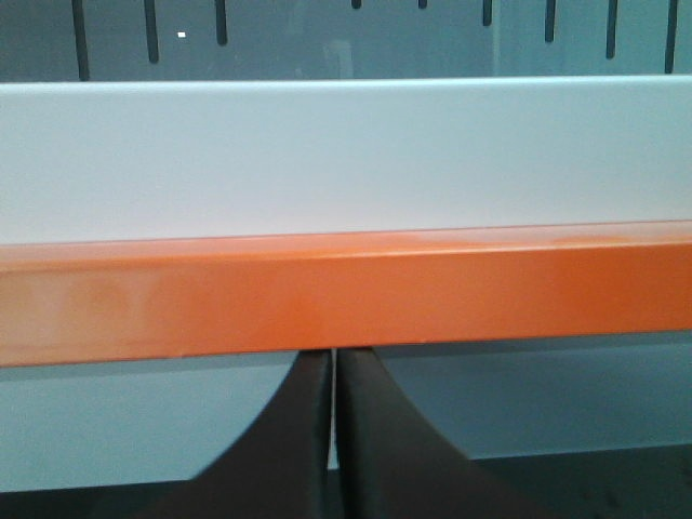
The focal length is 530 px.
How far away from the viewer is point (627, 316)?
102 mm

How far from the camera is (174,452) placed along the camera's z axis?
171mm

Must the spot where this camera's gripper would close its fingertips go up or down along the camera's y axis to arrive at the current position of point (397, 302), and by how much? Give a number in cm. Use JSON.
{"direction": "up", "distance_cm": 1.8}

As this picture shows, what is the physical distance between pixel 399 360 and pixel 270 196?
67 millimetres

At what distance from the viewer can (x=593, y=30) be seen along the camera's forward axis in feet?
2.73

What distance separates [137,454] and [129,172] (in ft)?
0.29

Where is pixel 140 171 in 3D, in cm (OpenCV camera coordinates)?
(-5.3, -1.8, 14.6)

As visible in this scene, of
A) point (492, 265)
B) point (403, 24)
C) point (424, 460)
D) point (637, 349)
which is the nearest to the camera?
point (424, 460)

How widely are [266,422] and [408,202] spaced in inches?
3.33

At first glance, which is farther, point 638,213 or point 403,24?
point 403,24

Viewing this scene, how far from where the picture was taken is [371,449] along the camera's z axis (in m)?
0.07

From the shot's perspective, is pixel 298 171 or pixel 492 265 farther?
pixel 298 171

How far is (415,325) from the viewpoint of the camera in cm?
10.1

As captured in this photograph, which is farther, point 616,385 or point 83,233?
point 616,385

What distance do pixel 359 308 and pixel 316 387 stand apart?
17 mm

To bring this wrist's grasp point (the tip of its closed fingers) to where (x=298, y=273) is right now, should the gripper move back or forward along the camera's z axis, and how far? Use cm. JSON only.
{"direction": "back", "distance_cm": 2.3}

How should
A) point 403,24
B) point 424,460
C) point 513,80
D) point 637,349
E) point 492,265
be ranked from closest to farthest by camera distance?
1. point 424,460
2. point 492,265
3. point 513,80
4. point 637,349
5. point 403,24

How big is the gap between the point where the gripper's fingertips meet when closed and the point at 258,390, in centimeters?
4.3

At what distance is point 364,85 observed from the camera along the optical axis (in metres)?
0.14

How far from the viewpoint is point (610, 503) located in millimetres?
387

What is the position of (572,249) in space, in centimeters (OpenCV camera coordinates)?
(4.5, 0.2, 10.0)

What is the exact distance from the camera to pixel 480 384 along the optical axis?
0.595ft

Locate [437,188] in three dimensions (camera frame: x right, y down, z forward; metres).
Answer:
(0.029, -0.013, 0.149)

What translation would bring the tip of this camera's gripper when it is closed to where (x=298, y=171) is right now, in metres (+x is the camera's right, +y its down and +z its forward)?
(-0.010, -0.048, 0.027)

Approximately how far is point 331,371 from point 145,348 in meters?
0.03

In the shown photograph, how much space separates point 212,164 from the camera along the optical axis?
0.483ft

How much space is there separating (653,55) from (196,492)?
99.3cm
